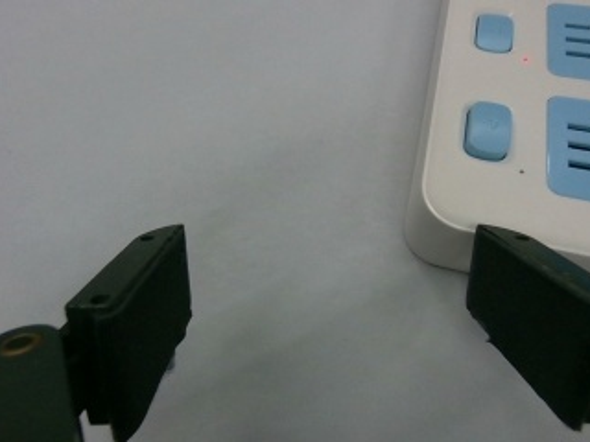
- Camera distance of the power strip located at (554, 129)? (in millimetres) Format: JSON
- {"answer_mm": 111}
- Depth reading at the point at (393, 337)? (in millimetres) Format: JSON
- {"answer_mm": 117}
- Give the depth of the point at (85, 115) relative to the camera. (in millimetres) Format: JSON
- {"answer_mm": 166}
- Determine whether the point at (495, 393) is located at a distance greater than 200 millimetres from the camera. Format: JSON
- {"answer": false}
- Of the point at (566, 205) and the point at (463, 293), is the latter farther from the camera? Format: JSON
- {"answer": true}
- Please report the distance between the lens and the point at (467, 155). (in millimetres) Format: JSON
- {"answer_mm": 110}
